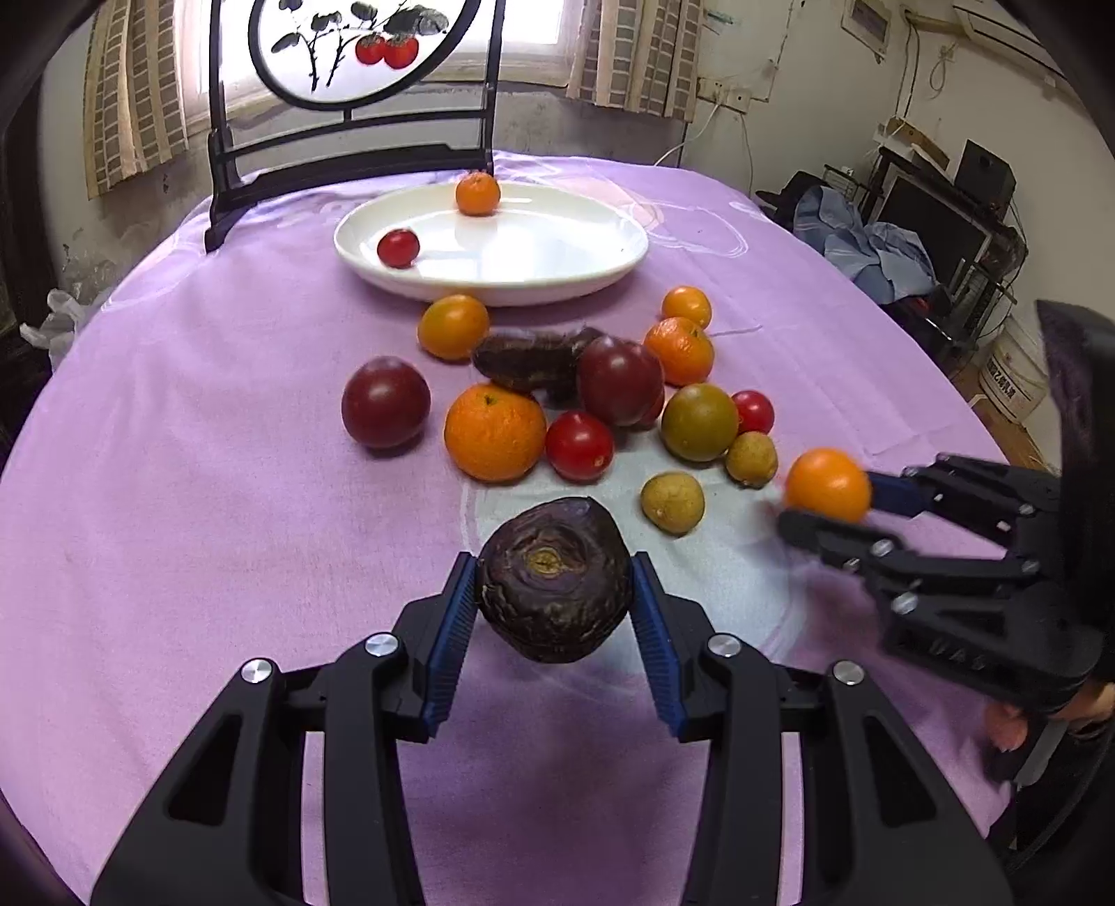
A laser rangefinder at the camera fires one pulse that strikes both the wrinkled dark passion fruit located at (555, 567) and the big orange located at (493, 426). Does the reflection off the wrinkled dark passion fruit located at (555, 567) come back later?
No

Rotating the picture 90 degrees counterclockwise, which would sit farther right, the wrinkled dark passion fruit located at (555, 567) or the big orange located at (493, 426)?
The wrinkled dark passion fruit

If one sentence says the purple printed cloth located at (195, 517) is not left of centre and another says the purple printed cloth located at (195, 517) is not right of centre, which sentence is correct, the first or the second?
The second

